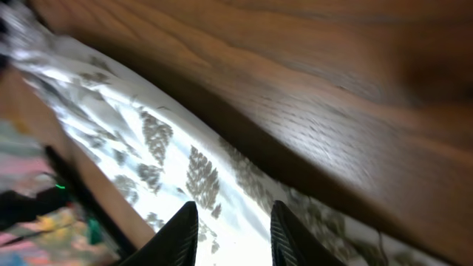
fingertips → the fabric seen at (x=220, y=179) = 92 millimetres
